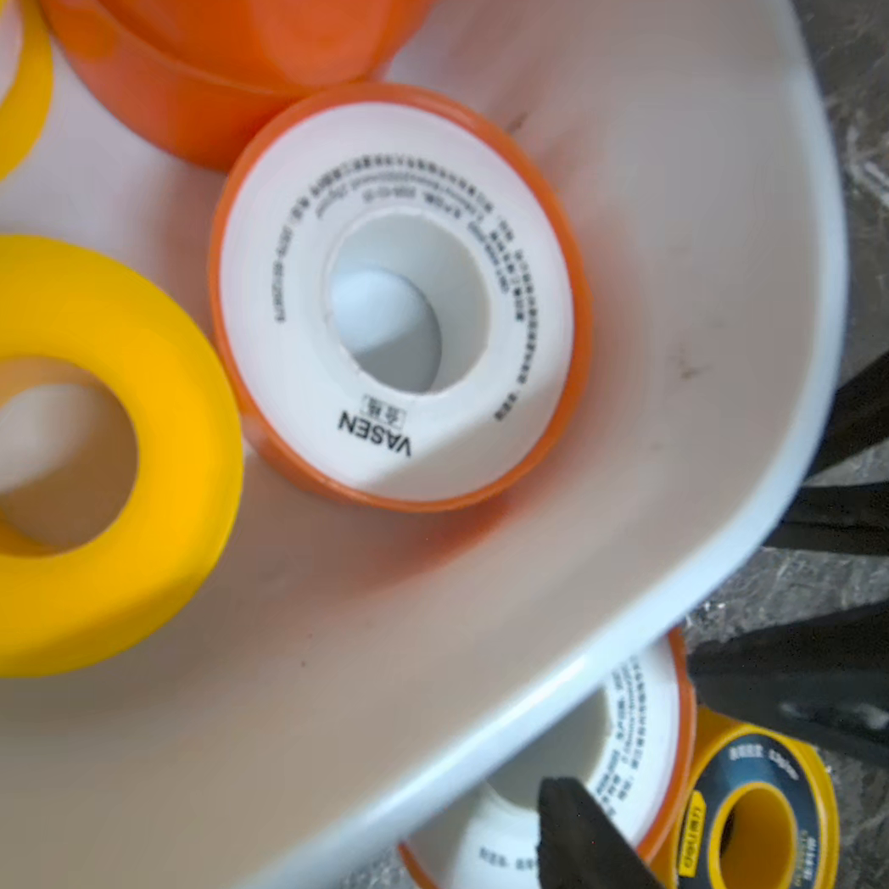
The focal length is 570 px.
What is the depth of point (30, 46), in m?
0.101
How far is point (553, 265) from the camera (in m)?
0.113
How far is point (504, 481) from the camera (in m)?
0.105
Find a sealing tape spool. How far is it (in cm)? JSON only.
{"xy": [379, 181], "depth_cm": 10.2}
